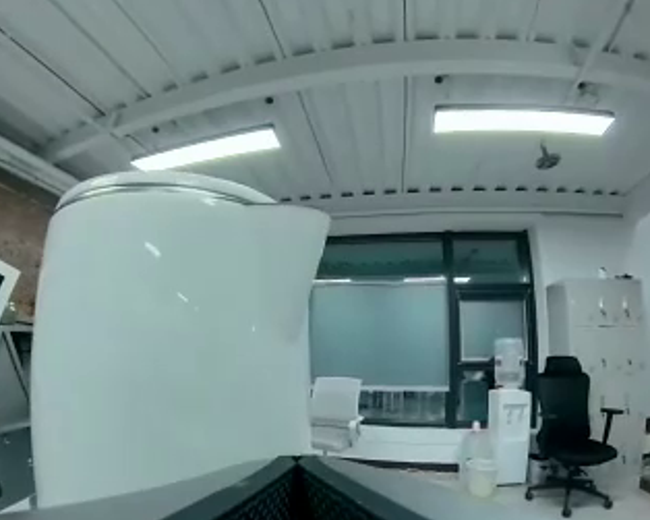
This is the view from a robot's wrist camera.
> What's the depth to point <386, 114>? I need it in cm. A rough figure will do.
about 231 centimetres
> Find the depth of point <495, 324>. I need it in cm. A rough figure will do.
about 326 centimetres
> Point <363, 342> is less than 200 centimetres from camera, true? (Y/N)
N
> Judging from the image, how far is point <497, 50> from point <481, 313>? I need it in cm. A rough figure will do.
about 265 centimetres
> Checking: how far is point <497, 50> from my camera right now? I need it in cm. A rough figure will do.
about 153 centimetres
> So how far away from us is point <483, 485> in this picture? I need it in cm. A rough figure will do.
about 199 centimetres
